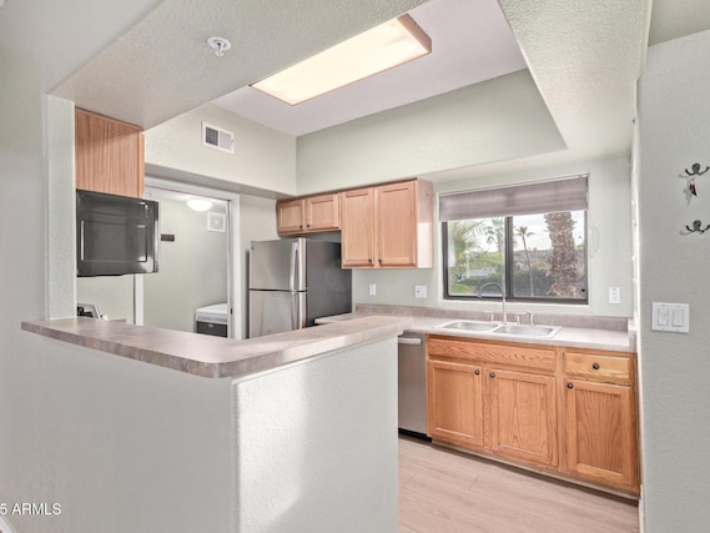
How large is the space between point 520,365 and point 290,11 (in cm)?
235

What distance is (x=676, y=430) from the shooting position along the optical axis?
153cm

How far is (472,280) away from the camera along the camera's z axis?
3.37 meters

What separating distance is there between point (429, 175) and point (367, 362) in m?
2.21

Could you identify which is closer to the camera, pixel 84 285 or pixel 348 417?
pixel 348 417

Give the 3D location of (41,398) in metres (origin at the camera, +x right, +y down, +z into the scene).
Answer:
(-1.35, 0.57, 1.74)

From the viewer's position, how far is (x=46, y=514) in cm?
172

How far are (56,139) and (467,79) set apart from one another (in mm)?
2515

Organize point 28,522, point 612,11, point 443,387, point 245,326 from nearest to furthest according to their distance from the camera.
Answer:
point 612,11
point 28,522
point 443,387
point 245,326

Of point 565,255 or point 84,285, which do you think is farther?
point 565,255

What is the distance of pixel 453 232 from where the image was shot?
11.5 feet

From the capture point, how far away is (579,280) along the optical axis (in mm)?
2856

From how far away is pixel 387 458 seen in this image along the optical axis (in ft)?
4.91

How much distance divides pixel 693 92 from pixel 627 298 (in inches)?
61.0

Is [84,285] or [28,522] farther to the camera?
[84,285]

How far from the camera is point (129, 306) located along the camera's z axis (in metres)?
2.71

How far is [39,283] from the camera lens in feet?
5.97

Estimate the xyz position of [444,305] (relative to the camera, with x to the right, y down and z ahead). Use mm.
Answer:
(810, 347, 3442)

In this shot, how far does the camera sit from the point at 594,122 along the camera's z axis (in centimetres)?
209

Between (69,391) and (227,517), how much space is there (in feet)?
3.28

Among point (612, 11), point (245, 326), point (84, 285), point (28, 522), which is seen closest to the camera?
point (612, 11)

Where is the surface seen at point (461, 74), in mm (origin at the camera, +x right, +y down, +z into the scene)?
(758, -1366, 2724)

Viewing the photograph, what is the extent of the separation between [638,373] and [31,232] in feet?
10.3
